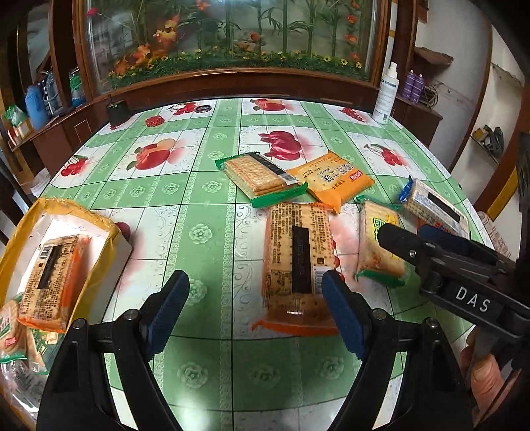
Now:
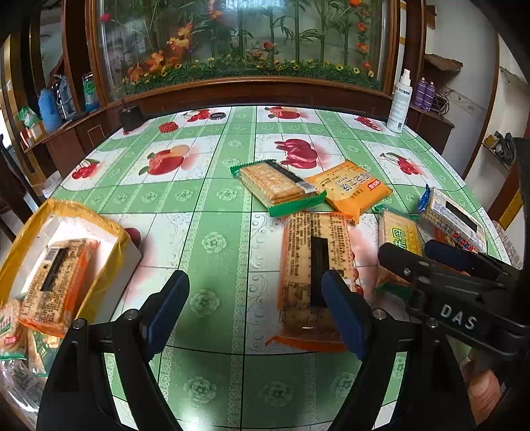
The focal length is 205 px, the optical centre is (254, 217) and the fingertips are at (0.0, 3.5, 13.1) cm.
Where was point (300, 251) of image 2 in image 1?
[281, 240]
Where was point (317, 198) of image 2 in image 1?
[299, 189]
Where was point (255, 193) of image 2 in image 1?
[239, 185]
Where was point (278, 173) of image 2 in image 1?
[261, 165]
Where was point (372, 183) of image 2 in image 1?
[354, 174]
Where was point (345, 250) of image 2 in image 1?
[325, 239]
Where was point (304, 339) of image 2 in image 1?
[288, 324]
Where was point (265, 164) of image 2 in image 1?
[249, 157]
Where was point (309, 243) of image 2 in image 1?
[290, 233]
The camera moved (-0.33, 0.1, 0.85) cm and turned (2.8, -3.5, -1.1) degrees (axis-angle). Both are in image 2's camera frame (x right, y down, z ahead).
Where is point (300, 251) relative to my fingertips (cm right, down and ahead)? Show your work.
In image 1: (281, 240)
Lens distortion: small
Corrected for the turn = (281, 240) rotated by (-2.8, 3.5, 1.1) degrees = (294, 251)
Shift in x = 294 − 300 = -6 px, too small to triangulate
Depth ≈ 15.0 cm
Right of the camera = (x − centre x) × depth ÷ focal length = (300 − 254) × 15.0 ÷ 205 = 3.4 cm
Down from the camera = (y − centre y) × depth ÷ focal length = (251 − 217) × 15.0 ÷ 205 = 2.5 cm
From the fingertips = (right, down, depth) − fingertips = (3.4, 2.5, 15.0) − (0.0, 3.5, 13.1) = (3.4, -1.0, 1.9) cm
Would closing now pinch that exact spot? no
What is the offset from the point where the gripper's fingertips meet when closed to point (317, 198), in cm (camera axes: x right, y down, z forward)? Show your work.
In image 1: (299, 189)
Lens distortion: small
Corrected for the turn = (299, 189) rotated by (-2.8, 3.5, 1.1) degrees = (312, 200)
Shift in x = 312 − 317 = -5 px, too small to triangulate
Depth ≈ 17.6 cm
Right of the camera ≈ 5.6 cm
Down from the camera ≈ -1.7 cm
From the fingertips = (right, down, depth) − fingertips = (5.6, -1.7, 17.6) − (0.0, 3.5, 13.1) = (5.6, -5.2, 4.5) cm
Would closing now pinch that exact spot? no
